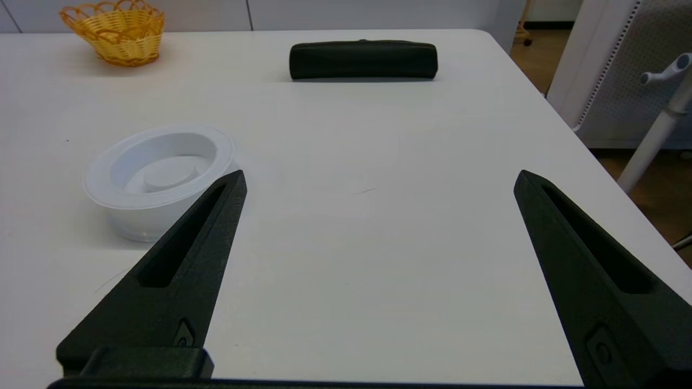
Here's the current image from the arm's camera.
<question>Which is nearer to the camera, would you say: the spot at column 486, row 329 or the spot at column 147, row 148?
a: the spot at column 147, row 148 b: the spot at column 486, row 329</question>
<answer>b</answer>
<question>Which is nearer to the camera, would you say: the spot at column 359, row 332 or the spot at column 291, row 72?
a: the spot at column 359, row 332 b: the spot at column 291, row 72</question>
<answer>a</answer>
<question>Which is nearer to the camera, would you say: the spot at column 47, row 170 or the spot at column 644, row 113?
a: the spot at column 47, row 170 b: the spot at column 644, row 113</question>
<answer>a</answer>
